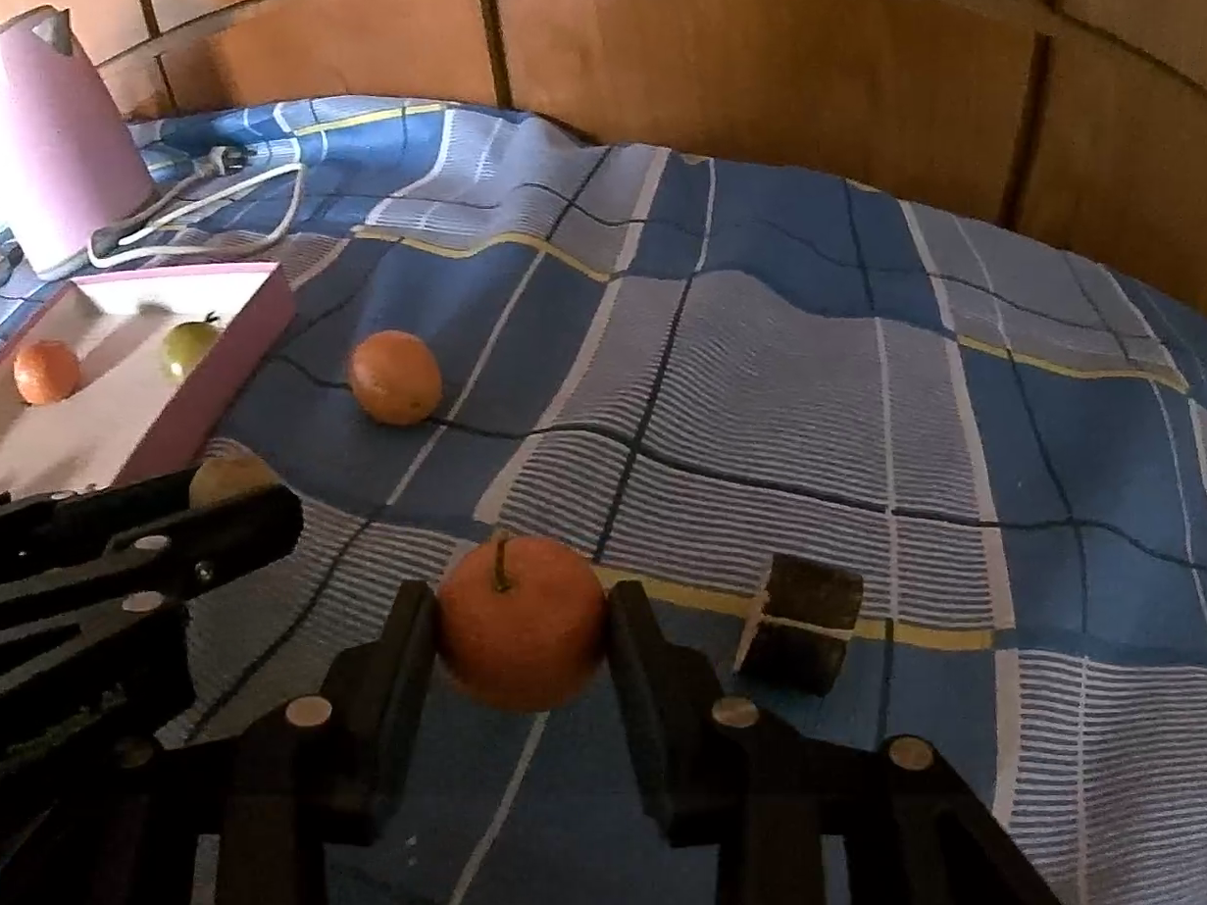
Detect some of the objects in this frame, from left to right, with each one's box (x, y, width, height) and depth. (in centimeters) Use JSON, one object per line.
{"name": "white power cord", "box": [87, 162, 219, 106], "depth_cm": 44.2}
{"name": "green fruit", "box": [162, 318, 59, 63], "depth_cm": 23.6}

